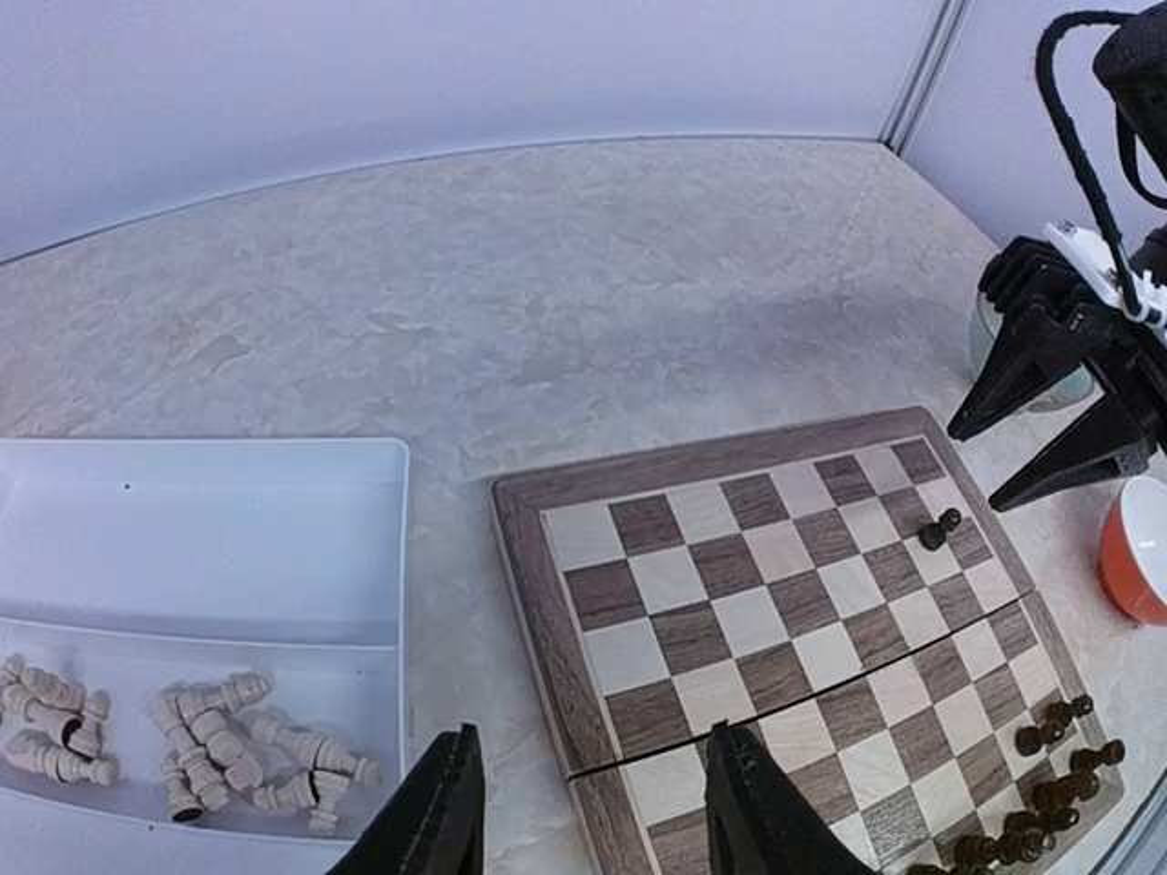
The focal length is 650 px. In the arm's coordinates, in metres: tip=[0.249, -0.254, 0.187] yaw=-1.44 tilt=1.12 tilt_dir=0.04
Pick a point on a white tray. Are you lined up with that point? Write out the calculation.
White tray: pixel (165, 564)
Going straight down, the gripper lands at: (518, 824)
Error right in the image ~ -0.186 m
Error up in the image ~ 0.105 m
Image right, in the arm's axes = (cos(yaw), sin(yaw)) = (cos(-1.44), sin(-1.44)) = (0.130, -0.991)
Image up, in the arm's axes = (-sin(yaw), cos(yaw)) = (0.991, 0.130)
Move = error right * image right + error up * image up = -0.186 * (0.130, -0.991) + 0.105 * (0.991, 0.130) = (0.080, 0.198) m
Target = tip + move = (0.249, -0.254) + (0.080, 0.198) = (0.329, -0.056) m
Distance to move = sqrt(0.080**2 + 0.198**2) = 0.214 m
Lined up (within 0.02 m)? 0.214 >= 0.02, so no
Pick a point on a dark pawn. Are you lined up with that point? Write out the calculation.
Dark pawn: pixel (934, 536)
Going straight down, the gripper lands at: (518, 824)
Error right in the image ~ 0.222 m
Error up in the image ~ 0.133 m
Image right, in the arm's axes = (cos(yaw), sin(yaw)) = (cos(-1.44), sin(-1.44)) = (0.130, -0.991)
Image up, in the arm's axes = (-sin(yaw), cos(yaw)) = (0.991, 0.130)
Move = error right * image right + error up * image up = 0.222 * (0.130, -0.991) + 0.133 * (0.991, 0.130) = (0.161, -0.203) m
Target = tip + move = (0.249, -0.254) + (0.161, -0.203) = (0.410, -0.457) m
Distance to move = sqrt(0.161**2 + (-0.203)**2) = 0.259 m
Lined up (within 0.02 m)? 0.259 >= 0.02, so no
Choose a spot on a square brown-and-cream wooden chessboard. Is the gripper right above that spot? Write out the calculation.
Square brown-and-cream wooden chessboard: pixel (748, 582)
Going straight down, the gripper lands at: (518, 824)
Error right in the image ~ 0.104 m
Error up in the image ~ 0.108 m
Image right, in the arm's axes = (cos(yaw), sin(yaw)) = (cos(-1.44), sin(-1.44)) = (0.130, -0.991)
Image up, in the arm's axes = (-sin(yaw), cos(yaw)) = (0.991, 0.130)
Move = error right * image right + error up * image up = 0.104 * (0.130, -0.991) + 0.108 * (0.991, 0.130) = (0.121, -0.089) m
Target = tip + move = (0.249, -0.254) + (0.121, -0.089) = (0.370, -0.343) m
Distance to move = sqrt(0.121**2 + (-0.089)**2) = 0.150 m
Lined up (within 0.02 m)? 0.150 >= 0.02, so no
